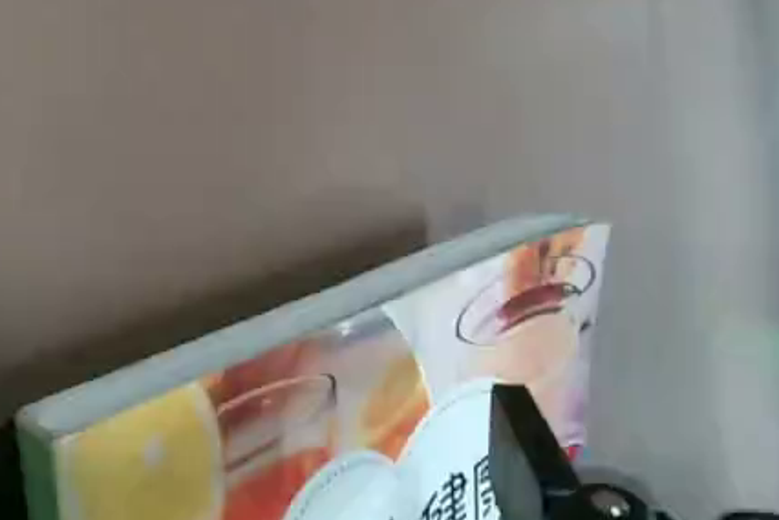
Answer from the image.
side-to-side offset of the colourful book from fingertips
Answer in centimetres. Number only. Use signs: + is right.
0.3
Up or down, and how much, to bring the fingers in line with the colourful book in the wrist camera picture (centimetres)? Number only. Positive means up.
-0.4
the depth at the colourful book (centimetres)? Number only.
14.0
